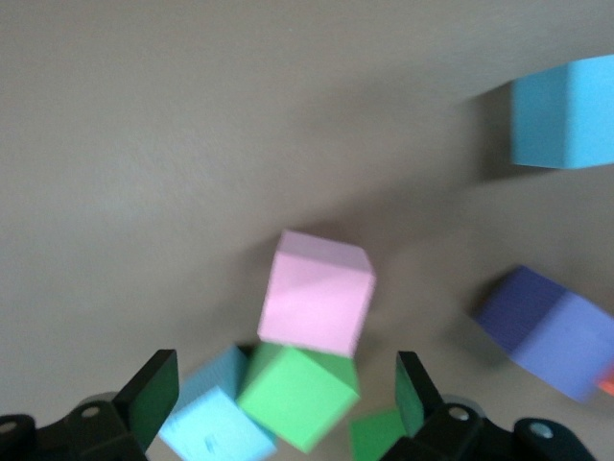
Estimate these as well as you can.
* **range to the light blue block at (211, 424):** 10.3 in.
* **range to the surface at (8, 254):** 11.4 in.
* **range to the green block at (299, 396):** 10.1 in.
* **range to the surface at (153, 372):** 5.1 in.
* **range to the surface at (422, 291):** 12.0 in.
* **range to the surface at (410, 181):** 11.1 in.
